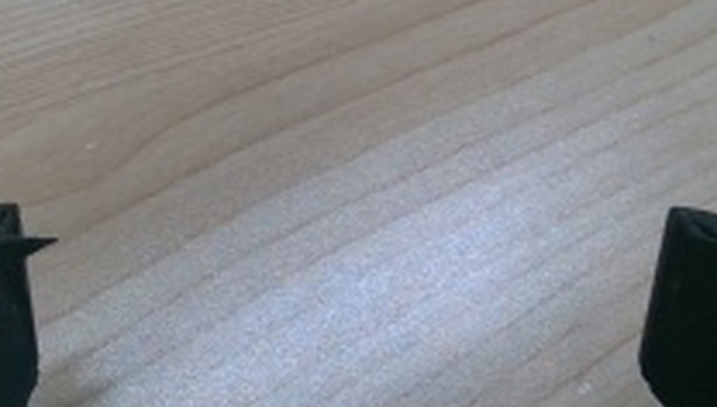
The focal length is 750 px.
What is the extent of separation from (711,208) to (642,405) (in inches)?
1.80

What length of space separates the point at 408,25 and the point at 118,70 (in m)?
0.061

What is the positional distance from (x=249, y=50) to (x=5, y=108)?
48mm

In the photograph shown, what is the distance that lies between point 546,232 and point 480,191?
1.4cm

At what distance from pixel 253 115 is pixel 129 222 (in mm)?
32

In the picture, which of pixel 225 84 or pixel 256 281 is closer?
pixel 256 281

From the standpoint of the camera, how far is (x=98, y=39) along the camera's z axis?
5.75 inches

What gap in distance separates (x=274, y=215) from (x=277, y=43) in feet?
0.133

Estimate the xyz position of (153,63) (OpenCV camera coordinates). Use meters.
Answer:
(-0.040, -0.027, 0.145)

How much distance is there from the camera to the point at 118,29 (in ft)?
0.487

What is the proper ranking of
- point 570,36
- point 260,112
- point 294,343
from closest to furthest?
point 294,343 < point 260,112 < point 570,36

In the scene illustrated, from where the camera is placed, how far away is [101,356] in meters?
0.113

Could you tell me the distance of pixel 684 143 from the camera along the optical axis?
0.519ft

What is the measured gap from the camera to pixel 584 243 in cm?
14.1

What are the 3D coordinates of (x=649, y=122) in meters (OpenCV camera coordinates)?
(0.059, -0.016, 0.160)

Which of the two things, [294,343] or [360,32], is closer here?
[294,343]

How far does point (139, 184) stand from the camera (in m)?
0.131

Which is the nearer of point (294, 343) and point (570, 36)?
point (294, 343)

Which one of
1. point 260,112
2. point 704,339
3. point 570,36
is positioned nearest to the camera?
point 704,339

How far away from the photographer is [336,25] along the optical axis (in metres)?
0.159

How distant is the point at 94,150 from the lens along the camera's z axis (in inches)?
5.22

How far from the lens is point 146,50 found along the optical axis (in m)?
0.147

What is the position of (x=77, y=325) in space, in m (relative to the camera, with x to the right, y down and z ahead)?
(-0.045, 0.020, 0.115)
